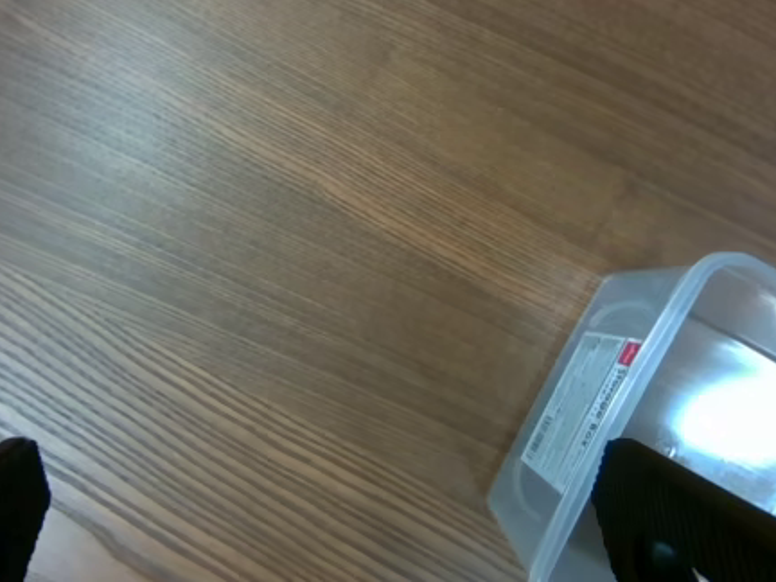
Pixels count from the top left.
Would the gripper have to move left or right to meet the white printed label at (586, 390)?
From what I can see, right.
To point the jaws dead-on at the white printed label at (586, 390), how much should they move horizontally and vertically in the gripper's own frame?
It's 13.5cm to the right and 12.0cm down.
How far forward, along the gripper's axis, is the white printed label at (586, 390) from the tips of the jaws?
16.9cm in the pointing direction.
